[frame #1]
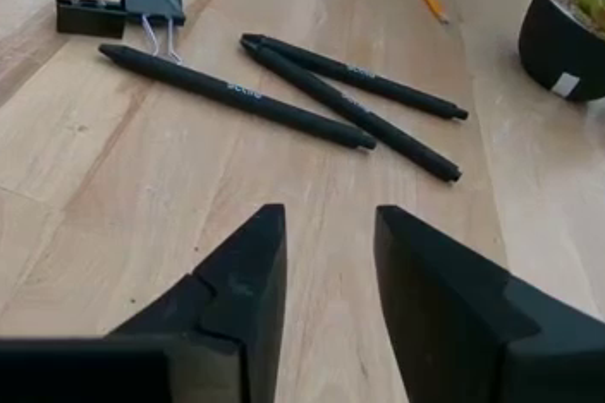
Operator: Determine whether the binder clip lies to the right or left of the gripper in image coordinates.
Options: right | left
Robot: left
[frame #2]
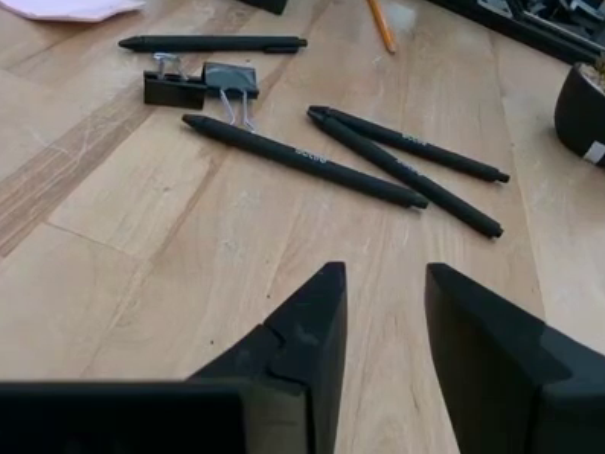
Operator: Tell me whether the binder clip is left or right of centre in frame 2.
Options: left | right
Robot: left
